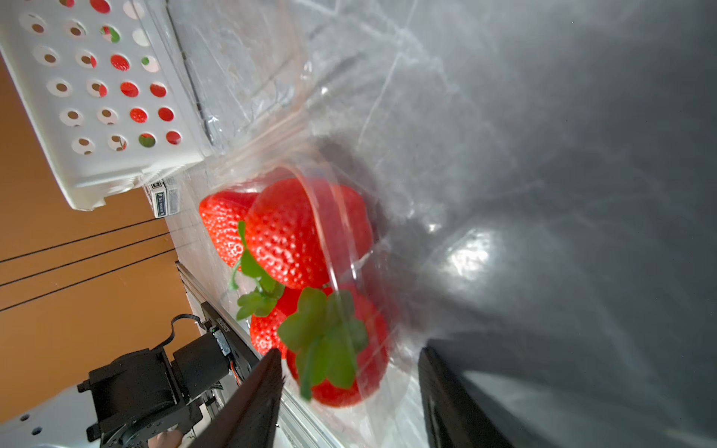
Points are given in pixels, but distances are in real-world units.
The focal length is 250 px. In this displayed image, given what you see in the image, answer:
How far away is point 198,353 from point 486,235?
392mm

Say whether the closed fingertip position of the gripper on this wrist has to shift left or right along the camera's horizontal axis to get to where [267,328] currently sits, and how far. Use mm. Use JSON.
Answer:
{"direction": "left", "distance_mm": 37}

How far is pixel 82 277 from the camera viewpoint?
1.555 ft

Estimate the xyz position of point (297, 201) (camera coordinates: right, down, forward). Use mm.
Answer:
(-18, -6, 85)

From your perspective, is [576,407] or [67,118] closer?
[576,407]

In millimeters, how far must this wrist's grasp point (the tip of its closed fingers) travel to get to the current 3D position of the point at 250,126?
124

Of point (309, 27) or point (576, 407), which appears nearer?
point (576, 407)

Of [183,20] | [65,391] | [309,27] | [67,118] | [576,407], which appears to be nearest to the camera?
[576,407]

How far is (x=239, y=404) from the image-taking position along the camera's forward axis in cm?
6.8

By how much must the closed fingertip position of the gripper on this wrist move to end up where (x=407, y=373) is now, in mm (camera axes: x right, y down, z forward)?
(23, 10, 11)

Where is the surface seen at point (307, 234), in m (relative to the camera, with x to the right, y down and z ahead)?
(-0.015, 0.005, 0.083)

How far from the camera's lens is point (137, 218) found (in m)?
0.521

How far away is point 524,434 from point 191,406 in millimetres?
371

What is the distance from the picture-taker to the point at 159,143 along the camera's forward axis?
16.9 centimetres

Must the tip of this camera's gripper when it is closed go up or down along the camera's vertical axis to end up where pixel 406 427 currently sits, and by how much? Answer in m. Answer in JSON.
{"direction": "down", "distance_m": 0.041}

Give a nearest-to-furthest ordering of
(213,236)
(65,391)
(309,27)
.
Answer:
(309,27) < (213,236) < (65,391)

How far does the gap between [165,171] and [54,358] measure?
1.807ft

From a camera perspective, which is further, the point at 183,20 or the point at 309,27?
the point at 183,20

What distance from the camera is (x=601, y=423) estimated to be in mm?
61

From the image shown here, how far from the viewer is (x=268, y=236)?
8.5cm

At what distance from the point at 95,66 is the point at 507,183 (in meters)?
0.221

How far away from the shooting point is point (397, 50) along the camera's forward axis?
0.070 metres

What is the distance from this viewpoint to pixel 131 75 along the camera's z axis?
15.9 centimetres

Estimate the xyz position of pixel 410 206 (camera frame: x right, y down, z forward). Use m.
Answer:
(0.019, -0.004, 0.081)

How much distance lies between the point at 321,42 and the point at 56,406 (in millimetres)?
397

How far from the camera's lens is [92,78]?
5.78 inches

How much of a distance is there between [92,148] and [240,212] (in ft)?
0.391
